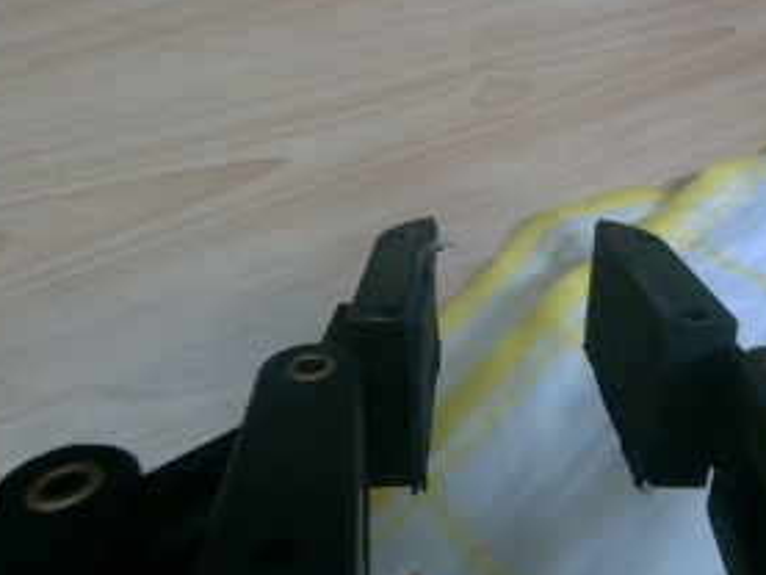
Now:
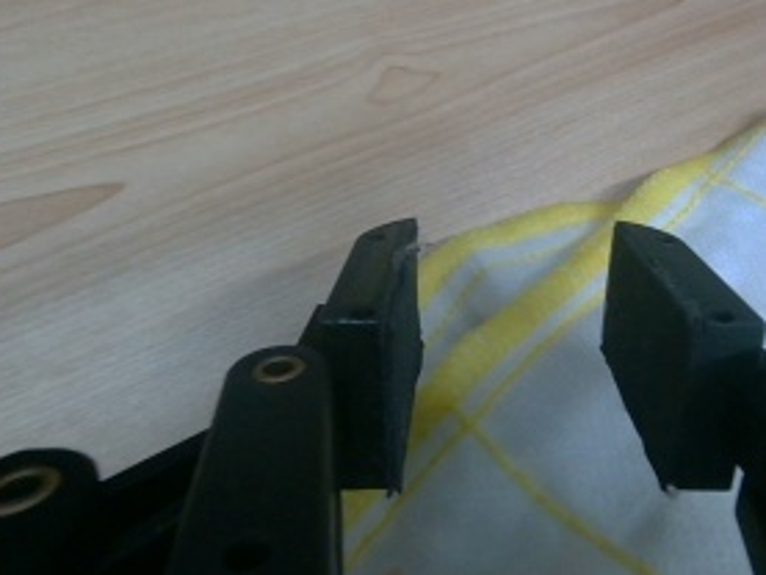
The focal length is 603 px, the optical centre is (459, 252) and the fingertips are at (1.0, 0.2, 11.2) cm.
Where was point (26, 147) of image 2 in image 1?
[212, 129]
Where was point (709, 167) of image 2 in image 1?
[756, 164]
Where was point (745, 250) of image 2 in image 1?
out of view
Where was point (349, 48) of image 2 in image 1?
[458, 63]
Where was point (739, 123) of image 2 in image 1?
out of view
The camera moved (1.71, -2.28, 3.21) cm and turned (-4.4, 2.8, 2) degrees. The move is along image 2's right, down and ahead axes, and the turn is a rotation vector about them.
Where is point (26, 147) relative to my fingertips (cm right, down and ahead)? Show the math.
Match in image 1: (212, 129)
Lens distortion: small
Without the rotation = (212, 129) rotated by (4.4, -2.8, -2) degrees = (167, 86)
Disparity in x = 167 - 26 = 141 px
Pixels from centre = 167 - 459 = -292 px
Depth = (focal length * move right - pixels from centre * move ahead) / disparity = (603 * 1.71 - (-292) * 3.21) / 141 = (1031.13 - (-937.32)) / 141 = 1968.45 / 141 = 14.0 cm
Right of the camera: about -10.2 cm
Down from the camera: about -2.5 cm
From the fingertips = (right, down, depth) - fingertips = (-10.2, -2.5, 14.0) - (1.0, 0.2, 11.2) = (-11.2, -2.7, 2.8) cm
Between the fingers? no
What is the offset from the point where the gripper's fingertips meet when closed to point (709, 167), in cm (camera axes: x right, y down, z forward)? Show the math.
Match in image 1: (756, 164)
Lens distortion: small
Without the rotation = (756, 164) rotated by (4.4, -2.8, -2) degrees = (720, 109)
Disparity in y = 109 - 167 = -58 px
Pixels from centre = 109 - 252 = -143 px
Depth = (focal length * move down - pixels from centre * move ahead) / disparity = (603 * (-2.28) - (-143) * 3.21) / (-58) = (-1374.84 - (-459.03)) / (-58) = -915.81 / (-58) = 15.8 cm
Right of the camera = (x - centre x) * depth / focal length = (709 - 459) * 15.8 / 603 = 6.6 cm
Down from the camera = (y - centre y) * depth / focal length = (167 - 252) * 15.8 / 603 = -2.2 cm
From the fingertips = (right, down, depth) - fingertips = (6.6, -2.2, 15.8) - (1.0, 0.2, 11.2) = (5.6, -2.4, 4.6) cm
Between the fingers? no
